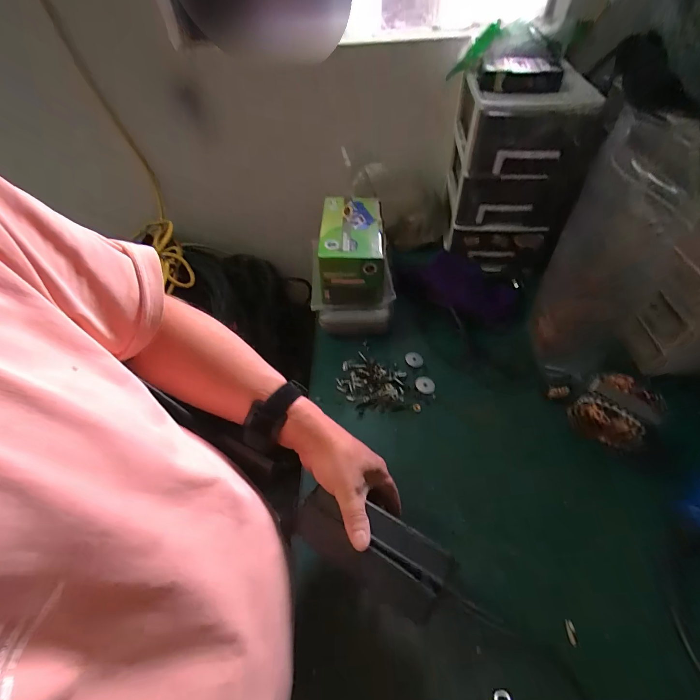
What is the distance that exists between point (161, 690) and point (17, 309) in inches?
8.49

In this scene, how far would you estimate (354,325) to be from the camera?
60.3 cm

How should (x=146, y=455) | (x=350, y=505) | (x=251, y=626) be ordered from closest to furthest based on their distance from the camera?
(x=146, y=455) < (x=251, y=626) < (x=350, y=505)

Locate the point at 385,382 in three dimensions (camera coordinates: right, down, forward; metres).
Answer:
(0.056, 0.052, 0.569)

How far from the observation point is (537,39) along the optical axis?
576mm

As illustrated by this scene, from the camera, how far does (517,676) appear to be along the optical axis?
1.124 feet

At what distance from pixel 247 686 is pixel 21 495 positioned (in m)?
0.195

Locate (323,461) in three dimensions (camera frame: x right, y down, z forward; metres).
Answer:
(-0.025, 0.107, 0.341)

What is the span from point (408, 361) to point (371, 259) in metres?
0.176

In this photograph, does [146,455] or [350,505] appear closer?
[146,455]

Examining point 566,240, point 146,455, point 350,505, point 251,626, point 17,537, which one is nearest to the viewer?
point 17,537

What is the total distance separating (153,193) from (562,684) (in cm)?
101.3

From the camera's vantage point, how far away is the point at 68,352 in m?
0.203

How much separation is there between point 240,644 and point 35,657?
0.407 feet

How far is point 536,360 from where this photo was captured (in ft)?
1.846

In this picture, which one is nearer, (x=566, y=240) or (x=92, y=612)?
(x=92, y=612)

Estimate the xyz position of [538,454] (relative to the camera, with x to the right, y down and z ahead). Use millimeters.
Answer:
(268, 149, 509)

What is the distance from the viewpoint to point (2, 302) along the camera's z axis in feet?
0.584

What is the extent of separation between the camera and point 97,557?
6.64 inches

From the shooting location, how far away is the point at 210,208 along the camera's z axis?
1104 mm

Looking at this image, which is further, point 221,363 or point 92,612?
point 221,363

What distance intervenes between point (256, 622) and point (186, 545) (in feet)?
0.301

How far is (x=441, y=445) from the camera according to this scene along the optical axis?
1.688 ft
